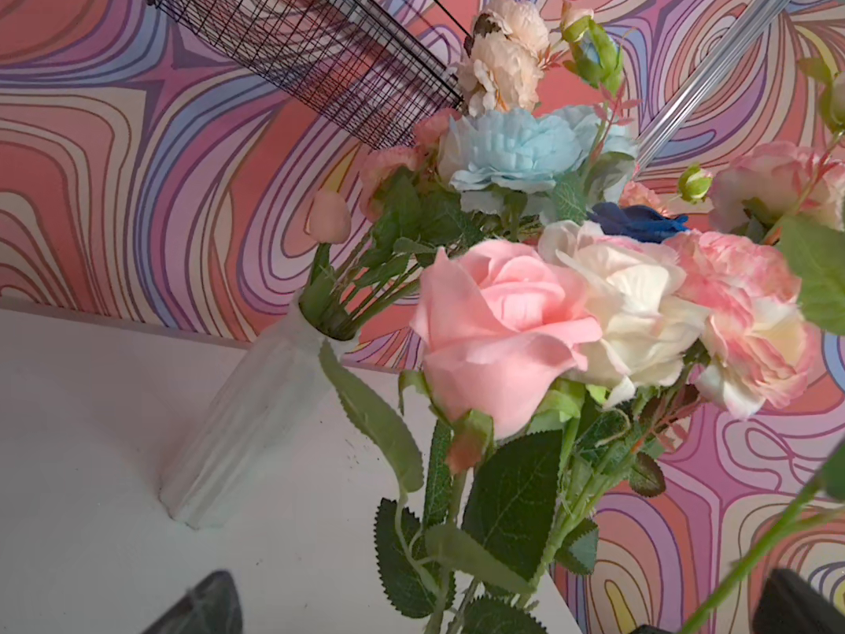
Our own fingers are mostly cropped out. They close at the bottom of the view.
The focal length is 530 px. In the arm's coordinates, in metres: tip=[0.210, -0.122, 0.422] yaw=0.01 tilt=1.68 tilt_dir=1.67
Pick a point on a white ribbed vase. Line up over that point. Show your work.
White ribbed vase: pixel (244, 426)
Spot straight below the gripper: below the picture
Error right in the picture ≈ -0.060 m
Error up in the picture ≈ 0.343 m
Picture right, in the arm's axes = (cos(yaw), sin(yaw)) = (cos(0.01), sin(0.01)) = (1.000, 0.010)
Picture up, in the arm's axes = (-sin(yaw), cos(yaw)) = (-0.010, 1.000)
Move = error right × picture right + error up × picture up = -0.060 × (1.000, 0.010) + 0.343 × (-0.010, 1.000) = (-0.063, 0.342) m
Target = tip + move = (0.210, -0.122) + (-0.063, 0.342) = (0.147, 0.220) m
Length of the move = √((-0.063)² + 0.342²) = 0.348 m
Lined up to begin with (within 0.02 m)? 0.348 ≥ 0.02, so no
